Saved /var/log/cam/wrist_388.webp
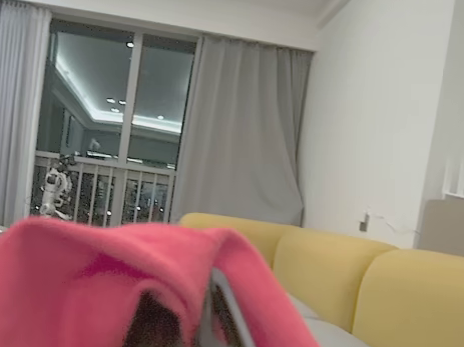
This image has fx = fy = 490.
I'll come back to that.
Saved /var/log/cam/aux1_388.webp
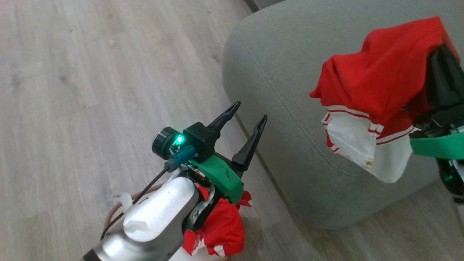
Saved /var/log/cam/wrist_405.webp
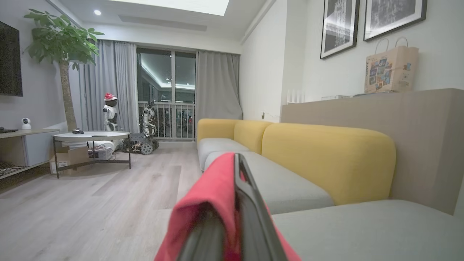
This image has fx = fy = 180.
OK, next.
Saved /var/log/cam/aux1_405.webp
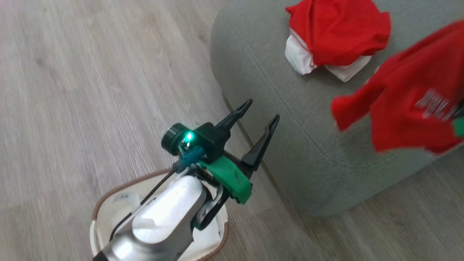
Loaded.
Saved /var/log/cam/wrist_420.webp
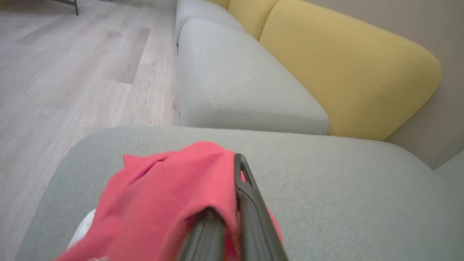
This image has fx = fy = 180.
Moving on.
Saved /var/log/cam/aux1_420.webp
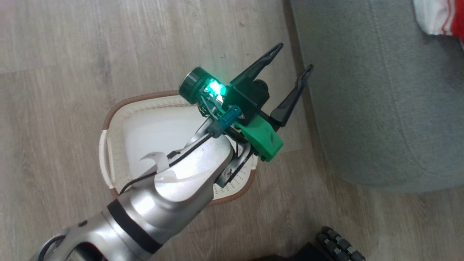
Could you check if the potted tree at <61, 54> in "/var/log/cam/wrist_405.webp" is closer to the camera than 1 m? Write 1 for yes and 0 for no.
0
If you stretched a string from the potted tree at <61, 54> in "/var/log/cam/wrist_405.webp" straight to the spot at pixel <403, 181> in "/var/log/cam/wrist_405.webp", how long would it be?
3.51 m.
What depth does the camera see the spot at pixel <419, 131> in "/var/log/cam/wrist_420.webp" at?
0.67 m.
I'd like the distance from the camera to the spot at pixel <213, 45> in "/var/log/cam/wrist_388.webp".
3.99 m.
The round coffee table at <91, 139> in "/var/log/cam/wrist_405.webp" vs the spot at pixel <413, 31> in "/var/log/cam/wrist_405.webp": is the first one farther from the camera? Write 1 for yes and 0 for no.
1
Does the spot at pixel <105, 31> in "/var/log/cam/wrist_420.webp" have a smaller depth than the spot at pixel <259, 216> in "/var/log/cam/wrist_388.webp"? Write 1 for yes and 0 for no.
1
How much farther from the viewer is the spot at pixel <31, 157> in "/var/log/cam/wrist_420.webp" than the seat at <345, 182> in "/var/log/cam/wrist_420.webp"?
0.17 m.
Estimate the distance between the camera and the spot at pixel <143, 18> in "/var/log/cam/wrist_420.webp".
2.10 m.
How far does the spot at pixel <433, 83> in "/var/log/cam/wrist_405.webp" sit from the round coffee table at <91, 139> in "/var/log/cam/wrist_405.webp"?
2.83 m.
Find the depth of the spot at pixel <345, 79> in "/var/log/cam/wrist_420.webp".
0.71 m.
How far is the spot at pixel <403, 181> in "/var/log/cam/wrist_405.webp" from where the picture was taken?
0.83 m.
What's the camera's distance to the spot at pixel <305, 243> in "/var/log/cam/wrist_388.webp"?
2.56 m.
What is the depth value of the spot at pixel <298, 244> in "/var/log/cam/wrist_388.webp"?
2.61 m.
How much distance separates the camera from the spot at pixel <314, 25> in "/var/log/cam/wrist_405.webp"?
2.04 m.
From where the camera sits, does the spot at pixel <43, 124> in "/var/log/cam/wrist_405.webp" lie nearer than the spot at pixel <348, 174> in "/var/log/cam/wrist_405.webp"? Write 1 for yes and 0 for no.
0
